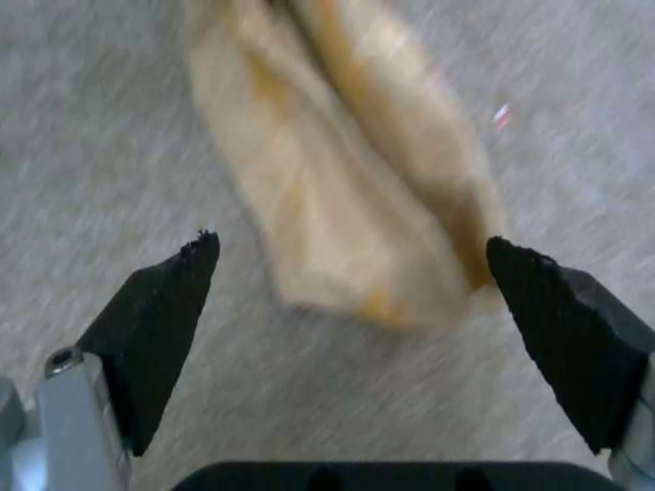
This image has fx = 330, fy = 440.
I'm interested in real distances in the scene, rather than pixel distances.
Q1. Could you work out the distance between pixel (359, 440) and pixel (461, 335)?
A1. 7.2 centimeters.

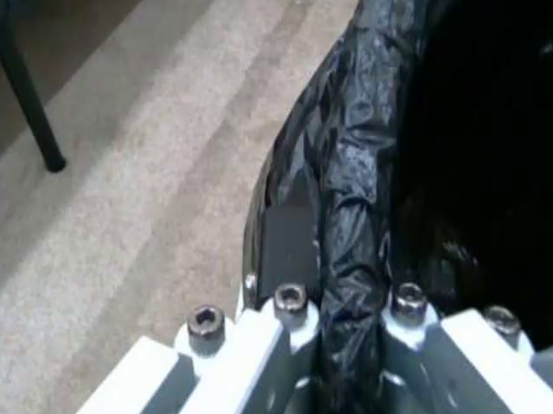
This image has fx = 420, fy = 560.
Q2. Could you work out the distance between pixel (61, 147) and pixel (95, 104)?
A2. 8.7 centimeters.

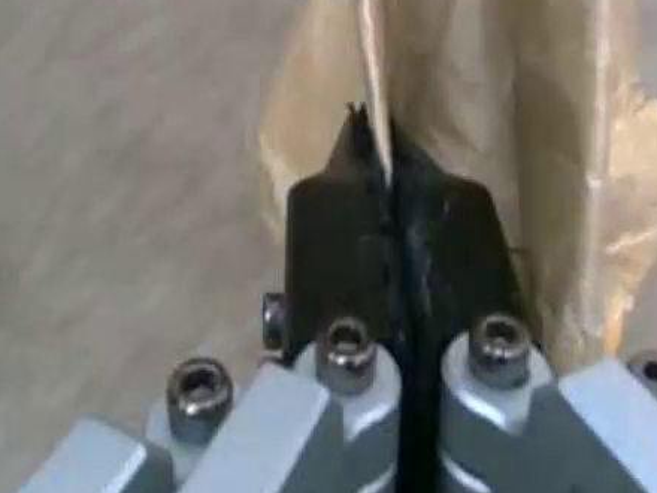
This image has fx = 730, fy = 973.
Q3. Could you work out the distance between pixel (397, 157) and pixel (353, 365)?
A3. 4.8 centimeters.

